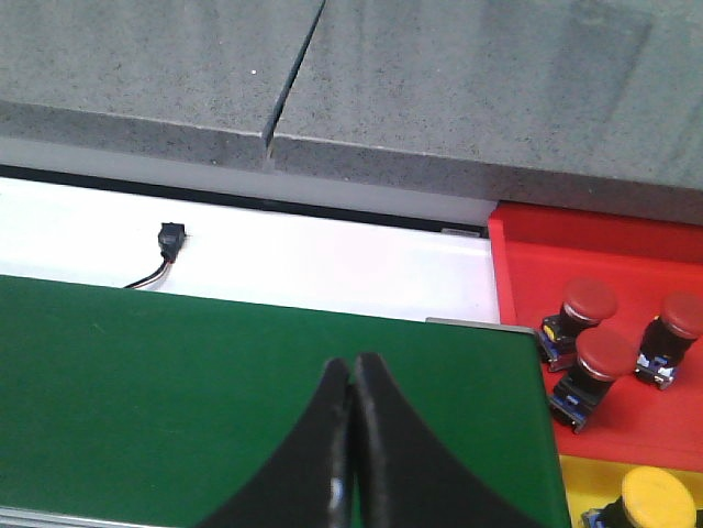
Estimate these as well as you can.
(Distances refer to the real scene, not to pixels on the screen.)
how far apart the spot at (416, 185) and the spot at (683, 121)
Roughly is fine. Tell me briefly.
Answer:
Around 11 inches.
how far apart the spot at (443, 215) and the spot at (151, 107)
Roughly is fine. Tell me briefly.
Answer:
Around 12 inches.
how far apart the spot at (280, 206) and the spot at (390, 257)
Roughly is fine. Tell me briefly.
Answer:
Around 5 inches.
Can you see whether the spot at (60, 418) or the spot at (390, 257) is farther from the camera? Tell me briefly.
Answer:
It's the spot at (390, 257).
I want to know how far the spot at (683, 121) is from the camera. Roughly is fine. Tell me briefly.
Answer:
That's 22 inches.
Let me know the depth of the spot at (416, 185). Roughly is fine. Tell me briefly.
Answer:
Roughly 20 inches from the viewpoint.
